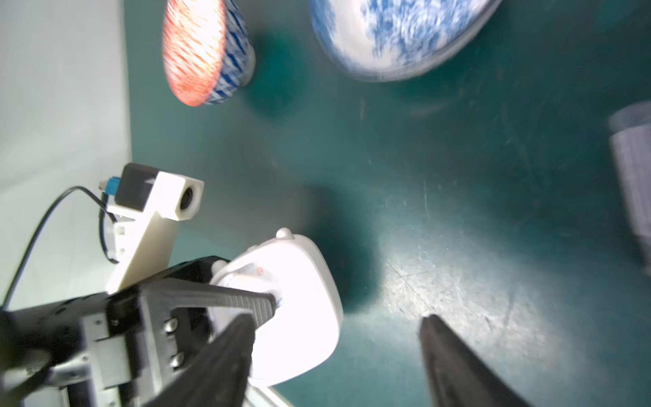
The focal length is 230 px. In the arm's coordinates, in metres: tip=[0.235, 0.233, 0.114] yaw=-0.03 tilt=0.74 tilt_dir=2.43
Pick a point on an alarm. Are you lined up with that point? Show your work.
Alarm: at (303, 317)
Where the gripper would land if lowered vertically: (409, 265)
Error right in the picture ≈ -0.050 m
Error up in the picture ≈ -0.027 m
Picture right, in the arm's axes = (cos(yaw), sin(yaw)) = (cos(-0.03), sin(-0.03)) = (1.000, -0.030)
Picture up, in the arm's axes = (-sin(yaw), cos(yaw)) = (0.030, 1.000)
Move = error right × picture right + error up × picture up = -0.050 × (1.000, -0.030) + (-0.027) × (0.030, 1.000) = (-0.051, -0.025) m
Goal = tip + move = (0.235, 0.233) + (-0.051, -0.025) = (0.184, 0.208) m
Length of the move = √((-0.051)² + (-0.025)²) = 0.057 m
Lined up (within 0.02 m)? 0.057 ≥ 0.02, so no
